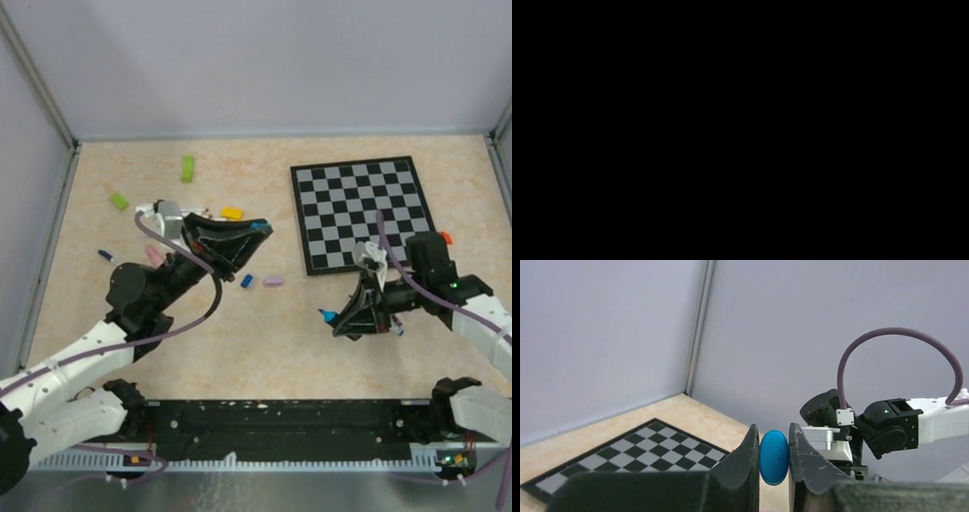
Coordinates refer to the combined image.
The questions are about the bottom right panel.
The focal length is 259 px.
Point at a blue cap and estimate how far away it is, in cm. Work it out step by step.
Location: (773, 461)
Opposite edges: (773, 429), (773, 485)
Apparent span = 485 - 429 = 56 px
Physical span: about 2.5 cm
Distance from the camera = focal length * physical span / apparent span = 259 * 2.5 / 56 = 11.6 cm
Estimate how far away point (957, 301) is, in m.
0.622
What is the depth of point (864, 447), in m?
0.801
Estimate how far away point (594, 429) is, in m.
0.632
